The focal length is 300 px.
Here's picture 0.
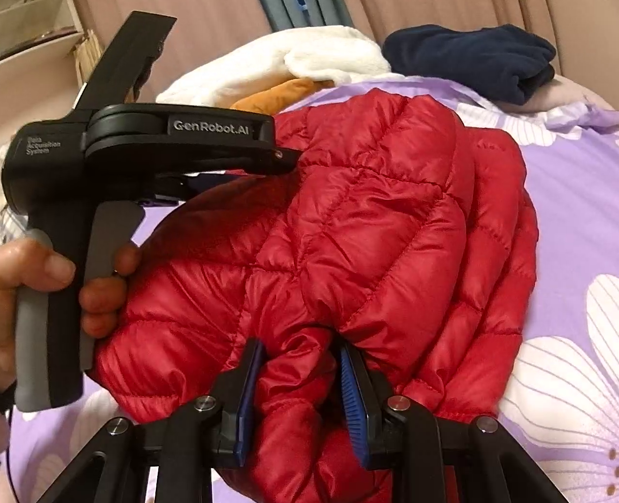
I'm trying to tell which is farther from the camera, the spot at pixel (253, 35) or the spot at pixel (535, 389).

spot at pixel (253, 35)

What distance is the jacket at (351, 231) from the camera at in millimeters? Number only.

108

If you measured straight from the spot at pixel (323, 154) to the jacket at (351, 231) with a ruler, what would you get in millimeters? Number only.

50

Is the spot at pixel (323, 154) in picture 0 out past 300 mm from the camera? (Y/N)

N

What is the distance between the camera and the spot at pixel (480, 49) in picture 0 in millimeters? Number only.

346

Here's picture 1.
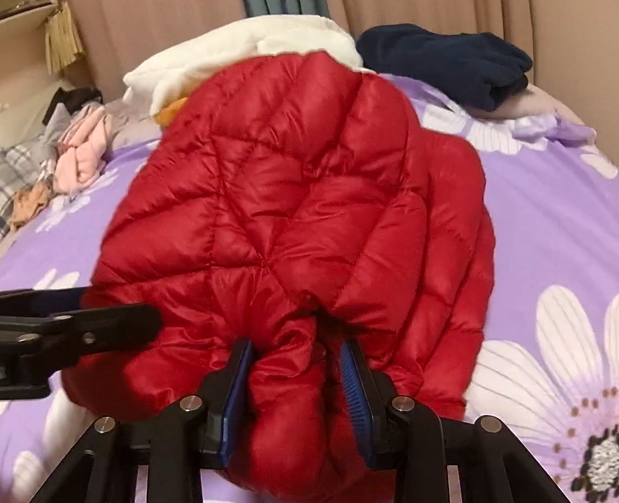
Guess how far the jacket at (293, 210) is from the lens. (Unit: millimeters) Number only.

117

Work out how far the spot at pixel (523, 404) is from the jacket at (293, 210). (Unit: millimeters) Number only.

158

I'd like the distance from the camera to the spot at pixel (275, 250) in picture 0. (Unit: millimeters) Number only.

118

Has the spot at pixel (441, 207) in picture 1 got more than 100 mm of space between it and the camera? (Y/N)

Y

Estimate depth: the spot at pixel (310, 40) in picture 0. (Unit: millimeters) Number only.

552

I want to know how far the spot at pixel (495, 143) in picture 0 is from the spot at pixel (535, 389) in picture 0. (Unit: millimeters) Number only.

142

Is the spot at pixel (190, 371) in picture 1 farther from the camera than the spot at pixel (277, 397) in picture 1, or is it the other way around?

spot at pixel (190, 371) in picture 1

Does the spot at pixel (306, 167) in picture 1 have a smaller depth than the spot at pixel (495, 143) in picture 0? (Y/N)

Y

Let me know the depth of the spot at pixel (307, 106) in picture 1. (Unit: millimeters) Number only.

116

